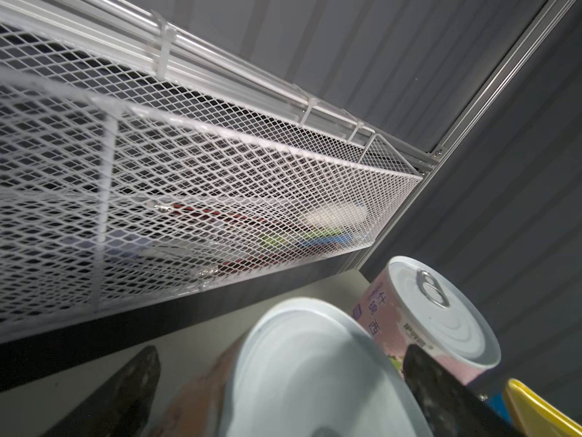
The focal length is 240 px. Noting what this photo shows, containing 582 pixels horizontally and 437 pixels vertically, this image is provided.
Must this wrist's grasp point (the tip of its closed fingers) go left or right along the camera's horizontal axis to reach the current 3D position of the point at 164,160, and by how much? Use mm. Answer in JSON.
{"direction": "left", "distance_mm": 44}

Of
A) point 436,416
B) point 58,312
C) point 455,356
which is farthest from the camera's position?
point 455,356

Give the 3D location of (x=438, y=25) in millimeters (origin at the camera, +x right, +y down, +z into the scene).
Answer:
(200, -246, 343)

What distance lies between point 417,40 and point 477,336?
34.5 cm

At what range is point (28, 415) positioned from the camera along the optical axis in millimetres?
86

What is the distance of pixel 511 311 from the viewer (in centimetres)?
57.0

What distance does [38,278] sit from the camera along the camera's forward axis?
0.093 m

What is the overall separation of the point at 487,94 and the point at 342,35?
498mm

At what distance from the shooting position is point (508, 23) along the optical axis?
0.458 meters

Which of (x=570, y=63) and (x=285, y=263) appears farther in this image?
(x=570, y=63)

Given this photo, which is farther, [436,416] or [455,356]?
[455,356]

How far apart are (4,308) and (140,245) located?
0.174 feet

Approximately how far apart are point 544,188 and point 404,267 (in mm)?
563

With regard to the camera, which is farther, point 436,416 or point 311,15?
point 311,15

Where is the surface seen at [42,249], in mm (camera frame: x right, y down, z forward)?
(-91, 11, 86)

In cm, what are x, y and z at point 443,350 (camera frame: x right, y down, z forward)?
(8.1, 6.6, 13.5)

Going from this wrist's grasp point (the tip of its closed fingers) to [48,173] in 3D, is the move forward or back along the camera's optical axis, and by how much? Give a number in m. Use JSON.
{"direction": "back", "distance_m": 0.021}

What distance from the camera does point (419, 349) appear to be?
0.295 feet

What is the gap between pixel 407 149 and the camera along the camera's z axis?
1.651 ft

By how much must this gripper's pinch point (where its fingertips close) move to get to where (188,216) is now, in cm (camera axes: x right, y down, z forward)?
(-4.4, -5.2, 2.1)

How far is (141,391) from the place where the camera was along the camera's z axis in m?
0.080

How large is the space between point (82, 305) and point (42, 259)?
34 millimetres

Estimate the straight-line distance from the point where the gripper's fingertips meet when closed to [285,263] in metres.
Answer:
0.125

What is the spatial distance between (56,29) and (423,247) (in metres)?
0.763

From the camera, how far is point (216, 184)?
11.3 centimetres

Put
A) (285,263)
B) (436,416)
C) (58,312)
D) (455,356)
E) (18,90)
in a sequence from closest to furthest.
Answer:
(18,90) < (436,416) < (58,312) < (455,356) < (285,263)

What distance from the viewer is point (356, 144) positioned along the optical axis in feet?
1.145
